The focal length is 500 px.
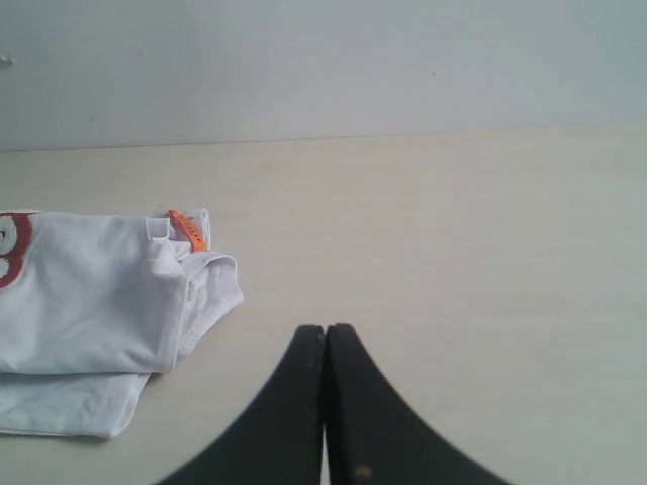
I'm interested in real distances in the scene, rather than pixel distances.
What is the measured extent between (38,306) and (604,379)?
403 millimetres

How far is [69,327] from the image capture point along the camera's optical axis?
363 mm

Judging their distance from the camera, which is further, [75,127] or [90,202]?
[75,127]

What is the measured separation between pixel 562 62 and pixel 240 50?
39.0 cm

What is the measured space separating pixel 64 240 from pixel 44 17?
351 mm

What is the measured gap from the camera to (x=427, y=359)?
342 millimetres

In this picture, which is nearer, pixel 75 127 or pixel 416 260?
pixel 416 260

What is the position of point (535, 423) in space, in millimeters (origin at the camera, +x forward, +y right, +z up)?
(297, 126, -118)

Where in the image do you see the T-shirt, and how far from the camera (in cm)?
(92, 303), 38.4 cm

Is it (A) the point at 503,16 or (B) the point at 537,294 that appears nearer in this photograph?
(B) the point at 537,294

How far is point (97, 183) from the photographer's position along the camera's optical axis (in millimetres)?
616

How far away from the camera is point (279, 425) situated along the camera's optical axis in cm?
7.5

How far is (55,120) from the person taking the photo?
0.70 meters

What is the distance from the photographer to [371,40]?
59.8 cm

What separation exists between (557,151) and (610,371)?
336 mm

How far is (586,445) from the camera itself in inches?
11.18

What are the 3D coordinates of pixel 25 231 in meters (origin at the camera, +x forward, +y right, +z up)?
(0.432, -0.253, -0.006)

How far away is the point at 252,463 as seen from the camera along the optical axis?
0.06 metres
